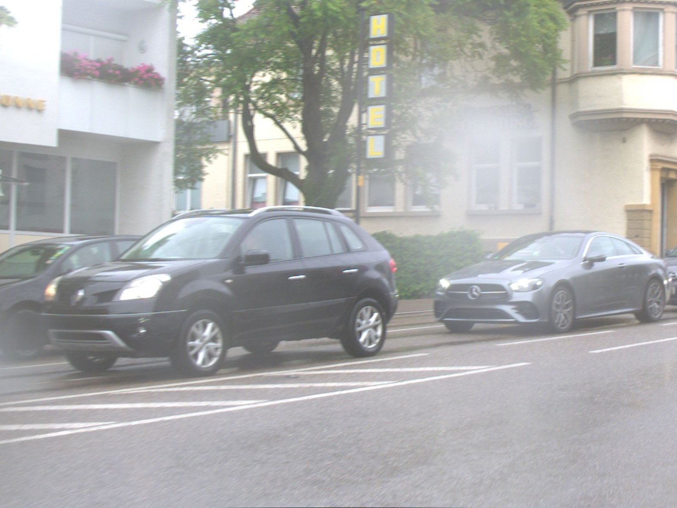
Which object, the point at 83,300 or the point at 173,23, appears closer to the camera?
the point at 83,300

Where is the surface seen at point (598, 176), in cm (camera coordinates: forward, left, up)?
(3922, -704, 208)

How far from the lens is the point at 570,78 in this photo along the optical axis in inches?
1567

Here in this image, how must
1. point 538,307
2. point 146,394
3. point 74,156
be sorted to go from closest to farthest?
1. point 146,394
2. point 538,307
3. point 74,156

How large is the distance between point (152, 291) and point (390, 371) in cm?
242

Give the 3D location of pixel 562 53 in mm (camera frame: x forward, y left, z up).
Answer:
(34638, -5353, 4760)

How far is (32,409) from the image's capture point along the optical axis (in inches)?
439

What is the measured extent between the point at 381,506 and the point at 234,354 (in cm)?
704

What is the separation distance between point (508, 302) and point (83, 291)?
24.1 feet

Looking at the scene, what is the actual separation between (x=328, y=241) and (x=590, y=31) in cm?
2446

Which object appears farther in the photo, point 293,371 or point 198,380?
point 293,371

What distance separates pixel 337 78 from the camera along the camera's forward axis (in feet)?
124

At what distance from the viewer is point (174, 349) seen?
1417 centimetres

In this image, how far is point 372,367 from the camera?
576 inches

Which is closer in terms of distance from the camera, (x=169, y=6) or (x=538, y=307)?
(x=538, y=307)

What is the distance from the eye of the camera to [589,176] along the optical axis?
129 ft

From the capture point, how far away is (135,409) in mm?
11200

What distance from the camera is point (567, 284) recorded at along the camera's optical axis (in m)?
19.8

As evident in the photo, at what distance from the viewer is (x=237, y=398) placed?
1199cm

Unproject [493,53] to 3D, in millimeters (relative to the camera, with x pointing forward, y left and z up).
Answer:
(33788, -3622, 4634)

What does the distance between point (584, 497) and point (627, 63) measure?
104 ft

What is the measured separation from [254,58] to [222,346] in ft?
62.7

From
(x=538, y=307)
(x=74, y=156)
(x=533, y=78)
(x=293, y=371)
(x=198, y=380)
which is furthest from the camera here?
(x=533, y=78)
